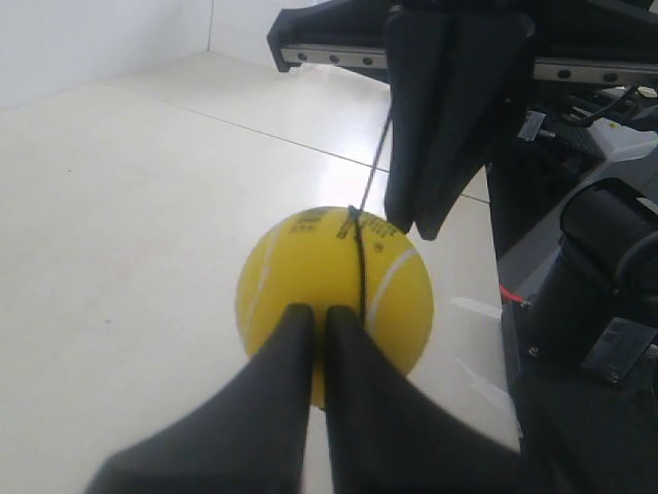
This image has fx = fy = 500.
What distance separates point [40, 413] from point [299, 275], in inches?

About 12.2 in.

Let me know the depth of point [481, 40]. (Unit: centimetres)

14.9 cm, roughly.

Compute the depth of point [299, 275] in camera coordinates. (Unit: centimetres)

Depth: 12.8 cm.

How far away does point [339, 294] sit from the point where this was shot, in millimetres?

Around 125 mm.

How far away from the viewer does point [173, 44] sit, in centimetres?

108.0 cm or so.

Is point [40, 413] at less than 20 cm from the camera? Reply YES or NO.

NO

